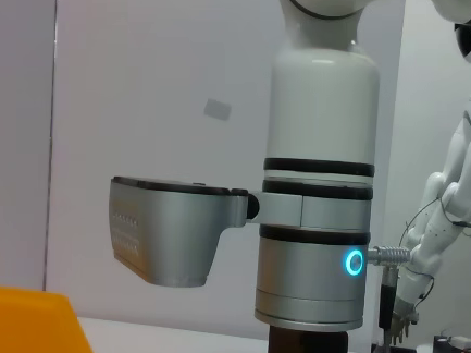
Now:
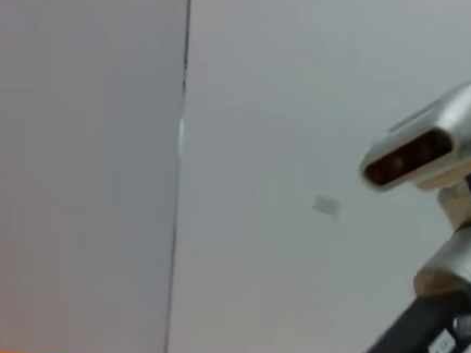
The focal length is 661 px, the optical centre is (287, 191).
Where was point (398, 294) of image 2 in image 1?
hidden
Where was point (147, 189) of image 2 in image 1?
[16, 85]
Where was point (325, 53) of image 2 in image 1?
out of view
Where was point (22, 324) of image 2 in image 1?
out of view
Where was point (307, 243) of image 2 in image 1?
[197, 148]
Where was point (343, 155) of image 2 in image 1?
[235, 54]
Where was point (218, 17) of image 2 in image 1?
out of view
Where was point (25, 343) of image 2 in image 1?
out of view
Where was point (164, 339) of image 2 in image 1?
[44, 248]
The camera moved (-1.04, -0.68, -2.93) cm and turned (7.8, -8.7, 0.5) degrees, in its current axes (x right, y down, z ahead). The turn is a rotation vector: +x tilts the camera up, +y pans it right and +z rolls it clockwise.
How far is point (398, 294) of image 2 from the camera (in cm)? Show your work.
Match in image 1: hidden, so can't triangulate
Depth ≈ 76.3 cm
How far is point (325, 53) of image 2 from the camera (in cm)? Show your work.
Match in image 1: out of view, so can't triangulate
Depth ≈ 79.6 cm
